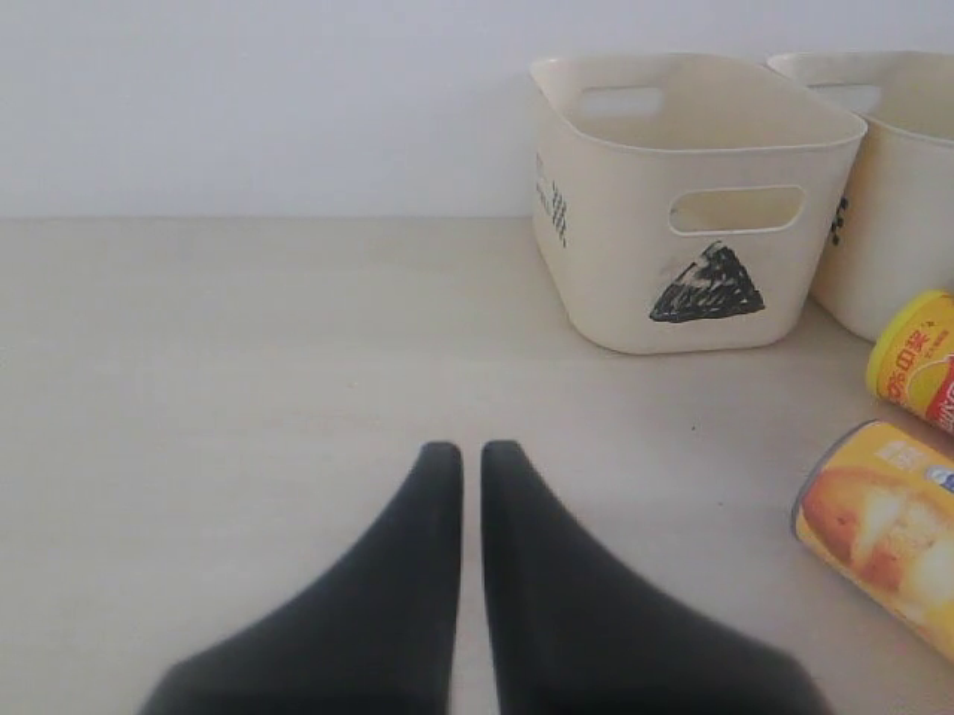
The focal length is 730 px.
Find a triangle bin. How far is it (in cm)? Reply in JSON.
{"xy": [680, 192], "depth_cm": 40.1}
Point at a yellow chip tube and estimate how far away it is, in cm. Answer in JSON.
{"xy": [886, 531], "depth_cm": 28.9}
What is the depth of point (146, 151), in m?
0.649
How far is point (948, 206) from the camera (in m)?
0.424
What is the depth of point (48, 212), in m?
0.679
